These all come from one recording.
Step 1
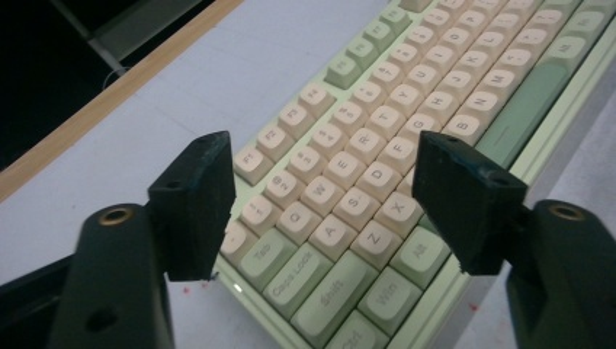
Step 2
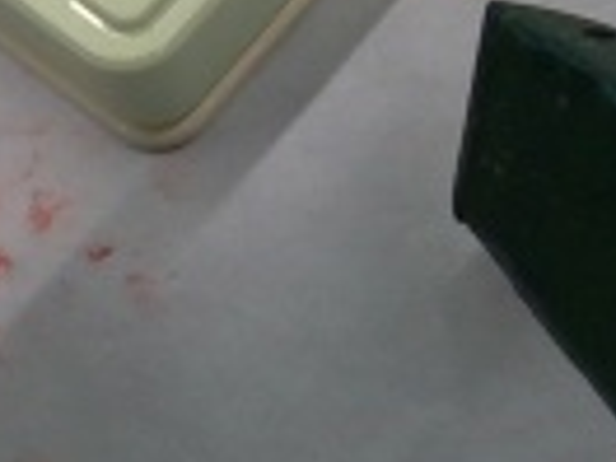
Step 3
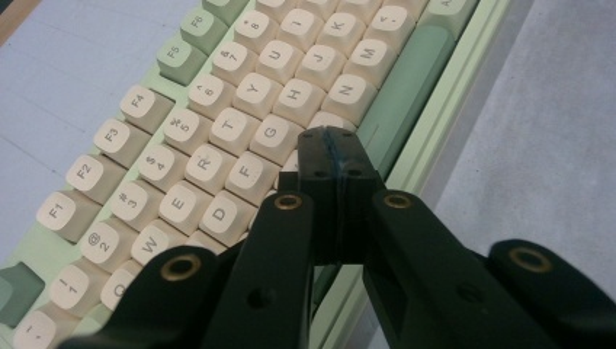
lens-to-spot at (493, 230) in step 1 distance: 0.081 m
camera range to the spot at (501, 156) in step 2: 0.114 m
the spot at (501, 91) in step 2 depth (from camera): 0.112 m
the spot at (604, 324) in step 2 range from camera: 0.101 m
